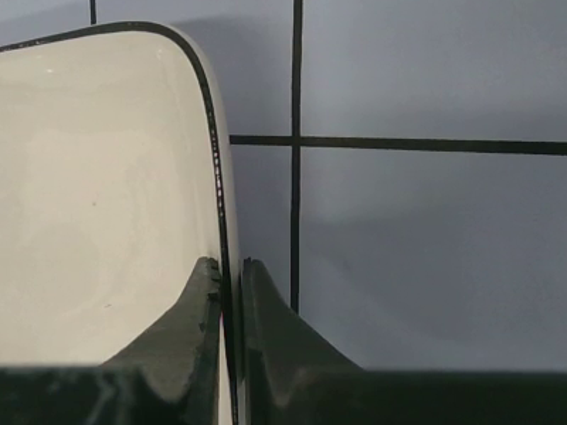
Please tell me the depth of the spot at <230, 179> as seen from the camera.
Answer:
Approximately 14.0 centimetres.
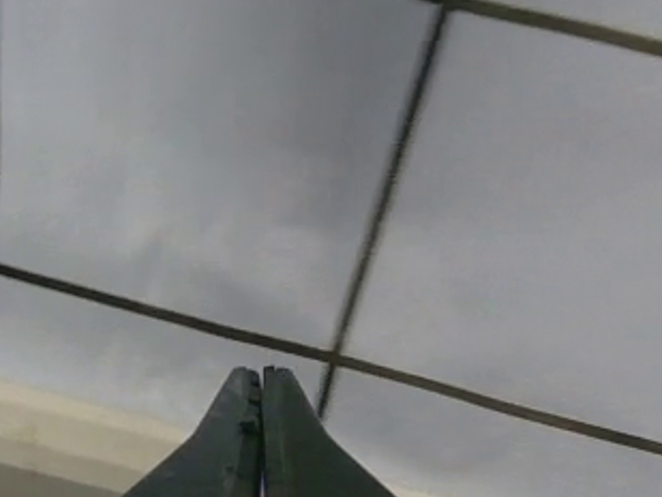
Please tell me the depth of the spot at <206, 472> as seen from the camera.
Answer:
Approximately 9.3 centimetres.
